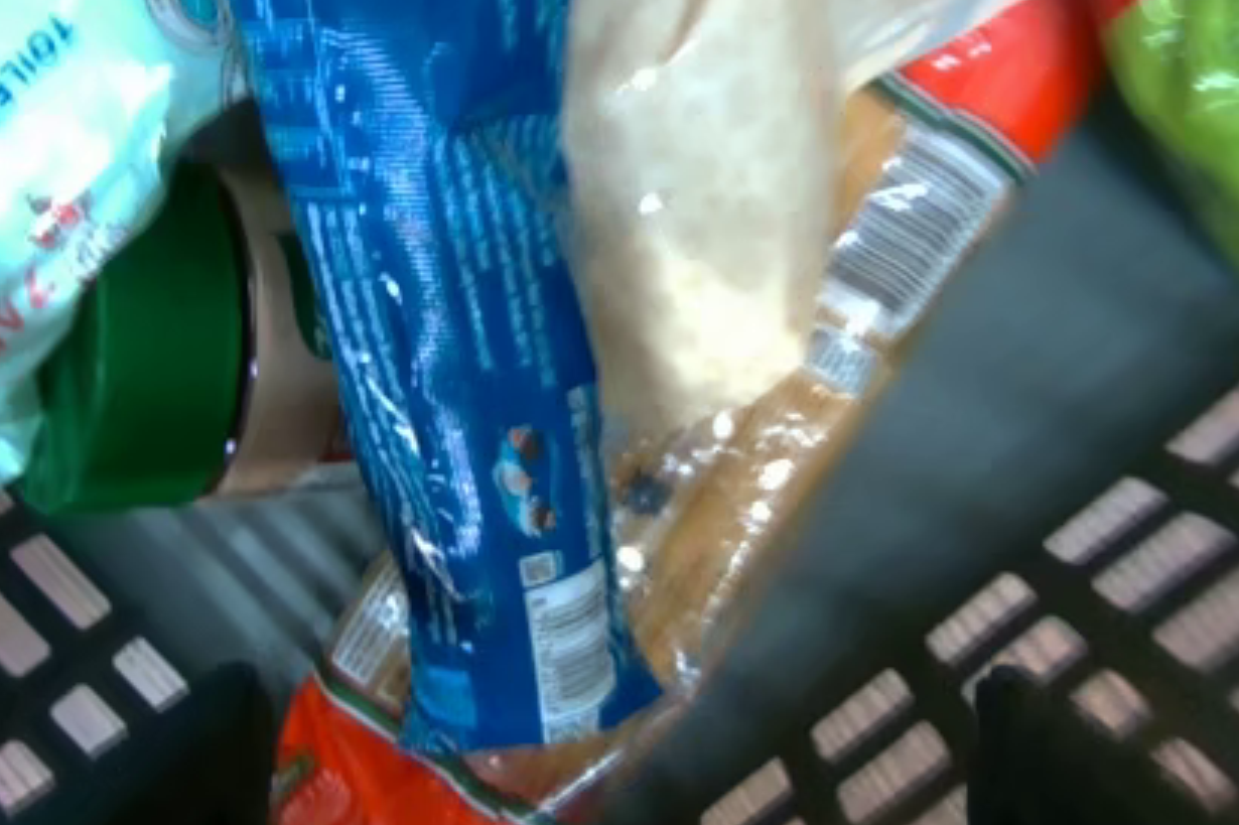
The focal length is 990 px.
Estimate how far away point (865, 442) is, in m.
0.253
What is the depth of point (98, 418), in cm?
15.6
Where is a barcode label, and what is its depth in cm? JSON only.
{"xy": [911, 234], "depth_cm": 21.4}
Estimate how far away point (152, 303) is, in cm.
15.5
